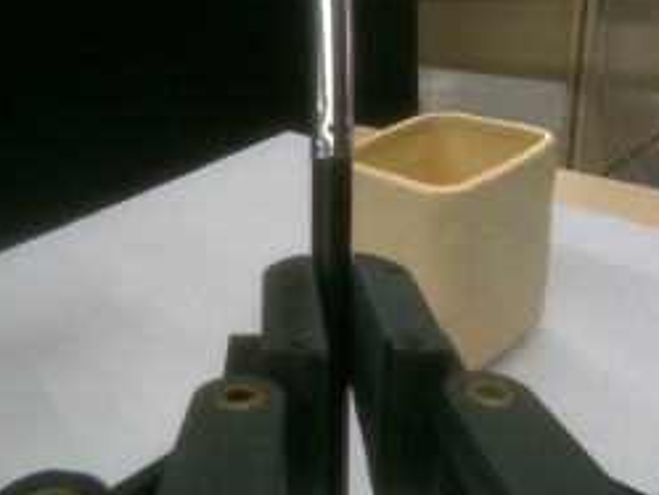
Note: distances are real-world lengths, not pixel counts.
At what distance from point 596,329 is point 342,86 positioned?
28.4cm

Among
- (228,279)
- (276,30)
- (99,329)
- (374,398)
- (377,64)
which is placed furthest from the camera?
(377,64)

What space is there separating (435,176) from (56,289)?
292mm

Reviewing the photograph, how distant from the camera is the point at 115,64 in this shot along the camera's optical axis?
2.622ft

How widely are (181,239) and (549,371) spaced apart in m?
0.298

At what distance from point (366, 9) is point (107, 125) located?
0.630 m

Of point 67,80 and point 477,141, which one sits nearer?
point 477,141

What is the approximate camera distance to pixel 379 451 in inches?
3.11

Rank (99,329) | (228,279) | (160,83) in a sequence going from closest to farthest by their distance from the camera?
(99,329) → (228,279) → (160,83)

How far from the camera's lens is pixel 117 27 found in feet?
2.588

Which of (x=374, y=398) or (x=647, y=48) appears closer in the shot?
(x=374, y=398)

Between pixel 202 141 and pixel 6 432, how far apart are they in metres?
0.698

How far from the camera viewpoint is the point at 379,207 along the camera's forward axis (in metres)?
0.270

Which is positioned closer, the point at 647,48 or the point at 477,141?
the point at 477,141

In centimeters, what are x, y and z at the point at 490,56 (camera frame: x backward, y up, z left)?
(-174.9, 55.9, -46.9)

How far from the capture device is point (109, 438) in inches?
11.40

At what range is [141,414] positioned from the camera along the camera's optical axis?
0.992 ft

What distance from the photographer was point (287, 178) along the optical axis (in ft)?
1.809

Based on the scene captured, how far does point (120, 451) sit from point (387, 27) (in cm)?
115.8

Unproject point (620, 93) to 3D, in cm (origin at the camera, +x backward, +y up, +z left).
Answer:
(-170.7, 43.2, -81.6)

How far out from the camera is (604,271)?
0.368 metres

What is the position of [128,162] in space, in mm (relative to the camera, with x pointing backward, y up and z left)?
(-851, 128, 305)

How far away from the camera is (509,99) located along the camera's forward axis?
5.836ft
